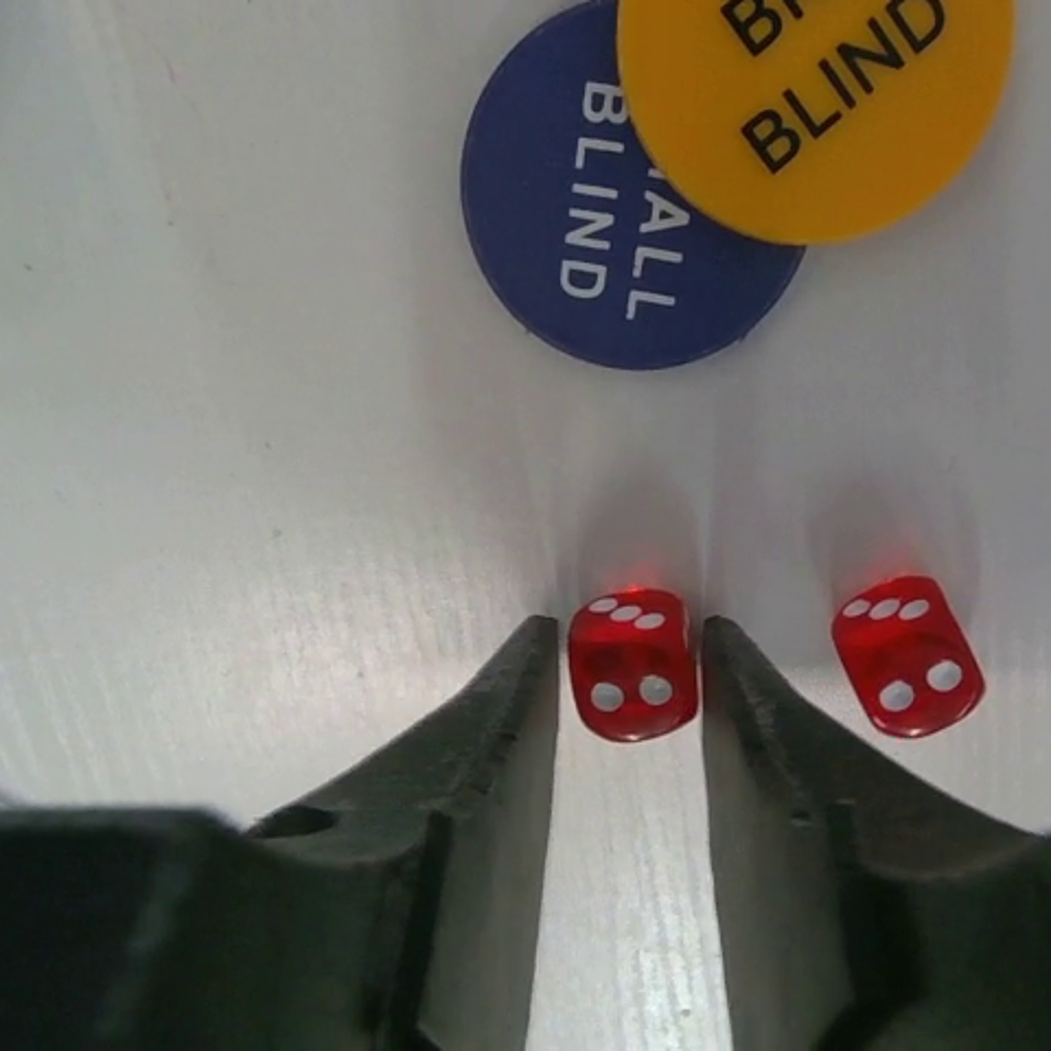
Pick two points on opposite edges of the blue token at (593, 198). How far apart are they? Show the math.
Actual size ≈ 4.6 cm
Edges: (497, 69), (709, 353)
Apparent size = √((709 - 497)² + (353 - 69)²) = 354 px
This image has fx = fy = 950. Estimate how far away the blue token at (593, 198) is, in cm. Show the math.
Depth = focal length × actual size / apparent size = 950 × 4.6 / 354 = 12.3 cm
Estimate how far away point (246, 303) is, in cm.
13.7
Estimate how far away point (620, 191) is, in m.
0.125
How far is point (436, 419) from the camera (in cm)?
14.2
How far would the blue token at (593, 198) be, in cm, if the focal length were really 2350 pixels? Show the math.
Depth = focal length × actual size / apparent size = 2350 × 4.6 / 354 = 30.5 cm
